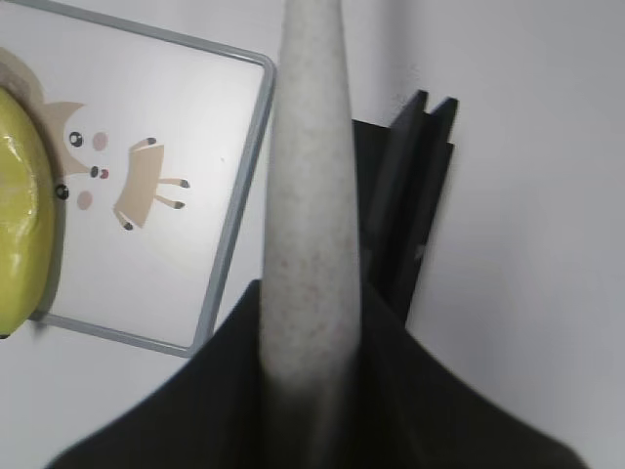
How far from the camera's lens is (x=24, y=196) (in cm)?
31.3

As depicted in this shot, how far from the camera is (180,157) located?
1.104ft

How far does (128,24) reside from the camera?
33.2 centimetres

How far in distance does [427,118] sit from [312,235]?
19.8 cm

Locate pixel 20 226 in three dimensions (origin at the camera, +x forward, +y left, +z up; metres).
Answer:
(0.312, 0.190, -0.006)

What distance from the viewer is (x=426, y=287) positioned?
0.34 metres

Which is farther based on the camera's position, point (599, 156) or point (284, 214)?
point (599, 156)

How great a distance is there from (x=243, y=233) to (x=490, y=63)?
0.683ft

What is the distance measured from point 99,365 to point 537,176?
339 mm

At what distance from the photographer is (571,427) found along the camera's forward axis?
13.51 inches

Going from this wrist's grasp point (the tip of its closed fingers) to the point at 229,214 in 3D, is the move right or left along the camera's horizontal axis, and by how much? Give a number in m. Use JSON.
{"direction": "left", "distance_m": 0.059}

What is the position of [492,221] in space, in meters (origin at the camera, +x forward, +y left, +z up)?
(0.338, -0.125, -0.003)

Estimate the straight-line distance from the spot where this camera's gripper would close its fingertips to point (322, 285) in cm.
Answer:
4.3

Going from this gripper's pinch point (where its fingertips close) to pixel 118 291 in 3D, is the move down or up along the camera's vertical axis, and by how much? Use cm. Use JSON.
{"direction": "down", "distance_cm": 2.8}

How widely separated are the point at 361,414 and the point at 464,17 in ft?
1.02

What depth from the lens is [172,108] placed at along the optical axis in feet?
1.10

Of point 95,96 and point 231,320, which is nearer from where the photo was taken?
point 231,320

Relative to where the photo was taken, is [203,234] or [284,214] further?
[203,234]

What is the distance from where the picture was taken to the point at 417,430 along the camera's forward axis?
6.2 cm

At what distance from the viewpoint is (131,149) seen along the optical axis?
33.7 centimetres

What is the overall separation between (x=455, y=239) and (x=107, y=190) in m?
0.25

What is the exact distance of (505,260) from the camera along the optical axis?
1.112 feet

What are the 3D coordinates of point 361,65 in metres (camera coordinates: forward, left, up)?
(0.333, -0.033, 0.104)

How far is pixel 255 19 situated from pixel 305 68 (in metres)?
0.27

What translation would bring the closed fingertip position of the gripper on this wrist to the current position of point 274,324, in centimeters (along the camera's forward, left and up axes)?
(-3.9, 0.6, 0.7)
